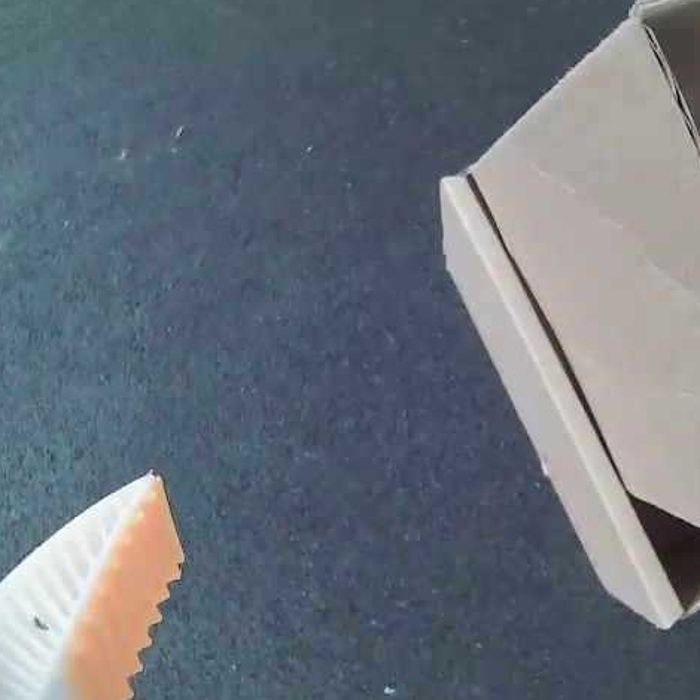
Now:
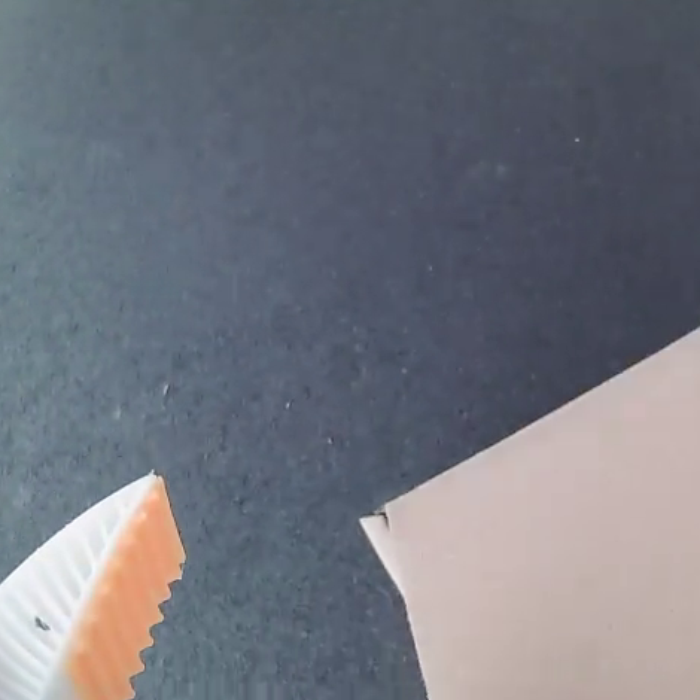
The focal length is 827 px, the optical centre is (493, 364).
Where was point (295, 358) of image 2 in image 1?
[322, 105]
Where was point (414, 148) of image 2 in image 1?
out of view
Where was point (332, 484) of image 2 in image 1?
[348, 222]
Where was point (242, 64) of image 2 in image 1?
out of view
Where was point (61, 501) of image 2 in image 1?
[42, 243]
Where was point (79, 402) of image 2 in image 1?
[80, 145]
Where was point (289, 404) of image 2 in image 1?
[311, 146]
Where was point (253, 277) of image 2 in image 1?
[286, 35]
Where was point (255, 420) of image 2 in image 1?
[272, 160]
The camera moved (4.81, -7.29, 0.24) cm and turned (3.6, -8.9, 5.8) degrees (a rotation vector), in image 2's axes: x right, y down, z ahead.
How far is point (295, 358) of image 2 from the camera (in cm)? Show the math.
Same point in image 1: (322, 105)
Lens distortion: too large to triangulate
Estimated depth ≈ 30.7 cm
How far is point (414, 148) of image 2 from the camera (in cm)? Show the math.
Same point in image 1: out of view, so can't triangulate
Estimated depth ≈ 32.4 cm
